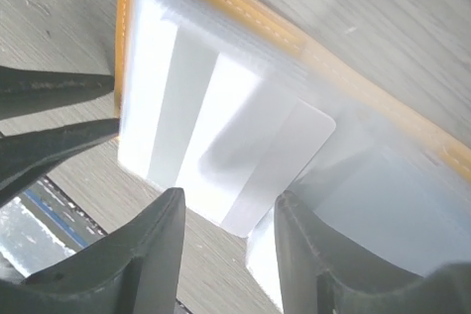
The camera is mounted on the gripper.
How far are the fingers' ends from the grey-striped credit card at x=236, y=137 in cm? Distance is 2.8 centimeters.
